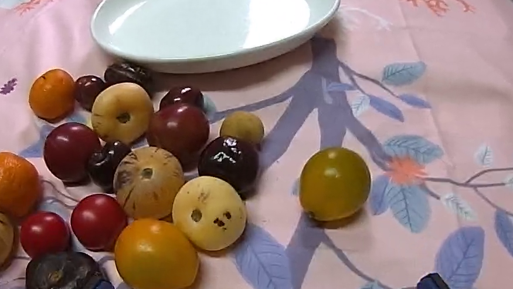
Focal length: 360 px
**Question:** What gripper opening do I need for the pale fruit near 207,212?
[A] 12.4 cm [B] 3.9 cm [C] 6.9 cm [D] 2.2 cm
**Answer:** [B]

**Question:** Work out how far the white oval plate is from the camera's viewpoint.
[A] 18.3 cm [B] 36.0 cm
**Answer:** [B]

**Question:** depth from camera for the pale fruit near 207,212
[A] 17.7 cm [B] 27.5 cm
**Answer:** [A]

